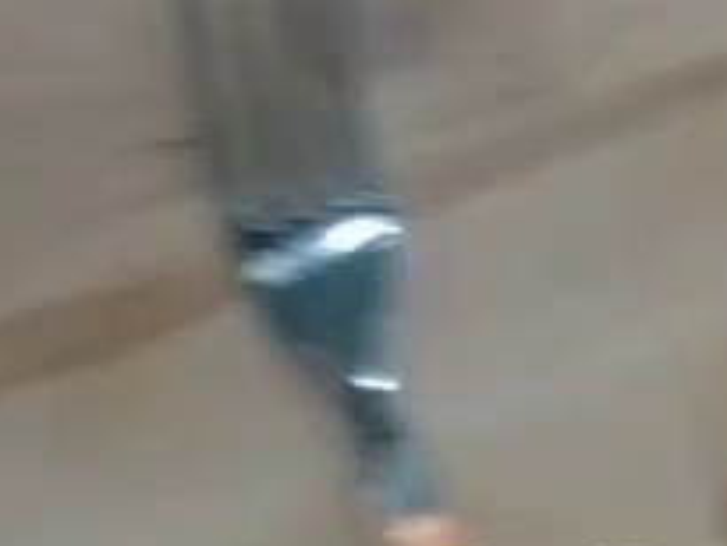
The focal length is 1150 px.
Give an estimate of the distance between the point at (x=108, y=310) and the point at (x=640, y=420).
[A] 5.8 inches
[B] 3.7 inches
[B]
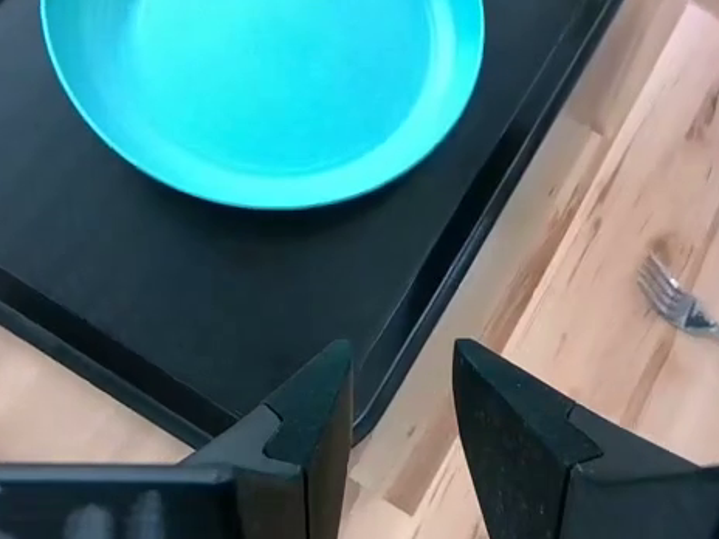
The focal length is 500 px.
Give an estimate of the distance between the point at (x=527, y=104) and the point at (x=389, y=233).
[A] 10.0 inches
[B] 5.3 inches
[B]
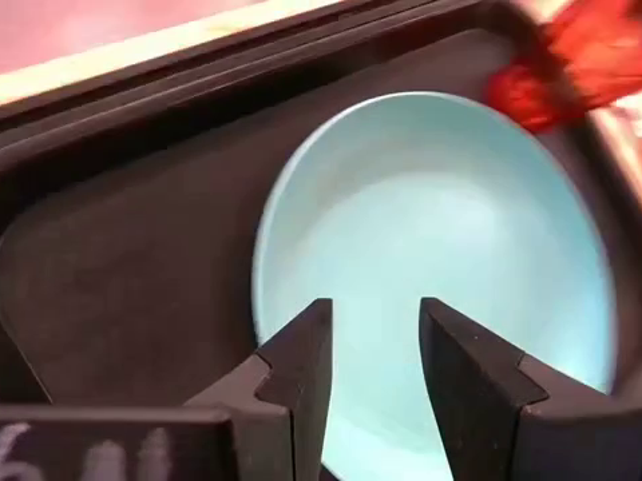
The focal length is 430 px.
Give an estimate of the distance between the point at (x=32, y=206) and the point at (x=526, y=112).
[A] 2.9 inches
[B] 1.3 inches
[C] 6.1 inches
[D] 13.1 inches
[D]
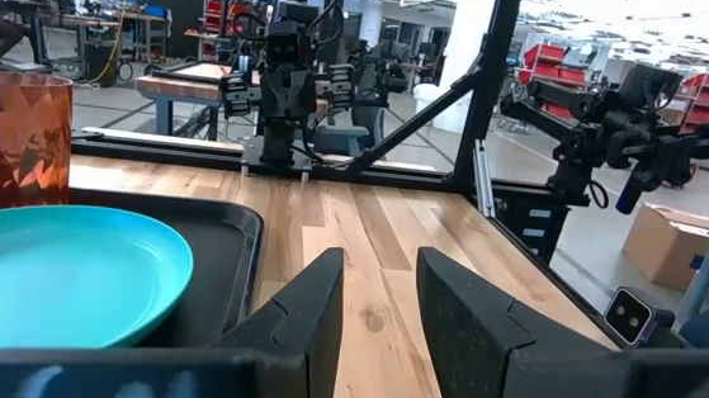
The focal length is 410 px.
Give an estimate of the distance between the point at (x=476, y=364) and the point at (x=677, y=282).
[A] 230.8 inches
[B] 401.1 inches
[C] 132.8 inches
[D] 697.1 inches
[C]
